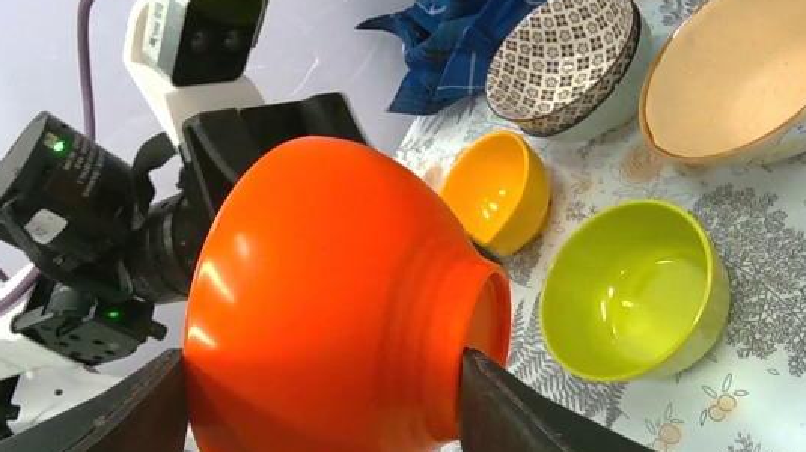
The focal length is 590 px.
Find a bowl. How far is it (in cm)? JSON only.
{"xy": [636, 285], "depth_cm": 38.4}
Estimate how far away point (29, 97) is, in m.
0.676
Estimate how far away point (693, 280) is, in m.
0.353
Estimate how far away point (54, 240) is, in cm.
27.9
